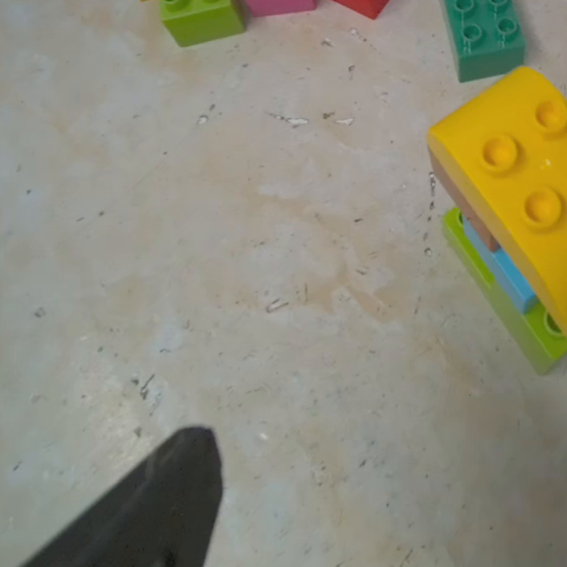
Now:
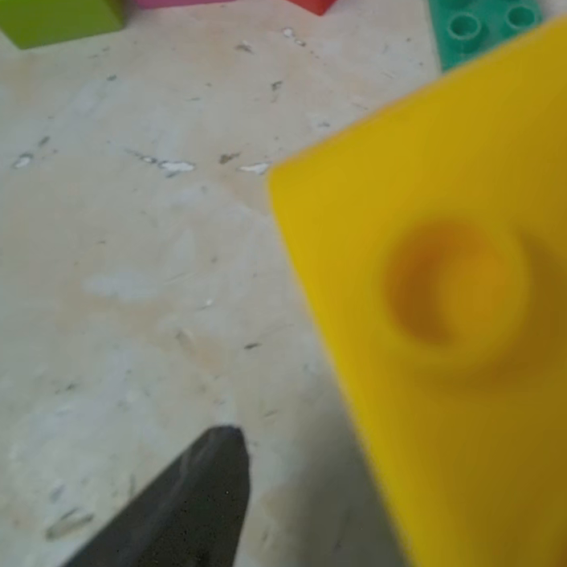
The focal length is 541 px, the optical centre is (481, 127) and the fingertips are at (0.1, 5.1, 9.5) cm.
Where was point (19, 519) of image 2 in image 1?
[250, 304]
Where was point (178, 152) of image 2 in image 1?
[296, 112]
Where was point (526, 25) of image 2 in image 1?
[508, 31]
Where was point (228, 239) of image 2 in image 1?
[335, 163]
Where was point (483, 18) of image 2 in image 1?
[482, 26]
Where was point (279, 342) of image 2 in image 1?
[373, 218]
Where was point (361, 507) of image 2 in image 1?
[425, 293]
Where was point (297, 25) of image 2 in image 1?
[359, 26]
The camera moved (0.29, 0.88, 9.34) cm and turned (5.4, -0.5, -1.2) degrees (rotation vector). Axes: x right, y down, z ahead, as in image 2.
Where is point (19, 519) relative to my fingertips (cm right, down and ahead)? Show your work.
Match in image 1: (250, 304)
Lens distortion: small
With the camera's turn undone = (250, 304) rotated by (-5.4, 0.5, 1.2) degrees = (243, 357)
Parallax in x = 243 - 19 = 224 px
Pixels from centre = 243 - 481 = -238 px
Depth = (focal length * move right - pixels from centre * move ahead) / parallax = (541 * 0.29 - (-238) * 9.34) / 224 = (156.89 - (-2222.92)) / 224 = 2379.81 / 224 = 10.6 cm
Right of the camera: about -9.1 cm
Down from the camera: about 7.1 cm
Offset = (right, down, depth) - fingertips = (-9.1, 7.1, 10.6) - (0.1, 5.1, 9.5) = (-9.2, 2.0, 1.1) cm
If I closed now, would that point be between the fingertips? no
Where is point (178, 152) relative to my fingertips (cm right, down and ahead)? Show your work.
Match in image 1: (296, 112)
Lens distortion: small
With the camera's turn undone = (296, 112) rotated by (-5.4, 0.5, 1.2) degrees = (301, 159)
Parallax in x = 301 - 178 = 123 px
Pixels from centre = 301 - 481 = -180 px
Depth = (focal length * move right - pixels from centre * move ahead) / parallax = (541 * 0.29 - (-180) * 9.34) / 123 = (156.89 - (-1681.2)) / 123 = 1838.09 / 123 = 14.9 cm
Right of the camera = (x - centre x) * depth / focal length = (178 - 481) * 14.9 / 541 = -8.3 cm
Down from the camera = (y - centre y) * depth / focal length = (152 - 127) * 14.9 / 541 = 0.7 cm
Offset = (right, down, depth) - fingertips = (-8.3, 0.7, 14.9) - (0.1, 5.1, 9.5) = (-8.4, -4.4, 5.4) cm
If I closed now, would that point be between the fingertips? no
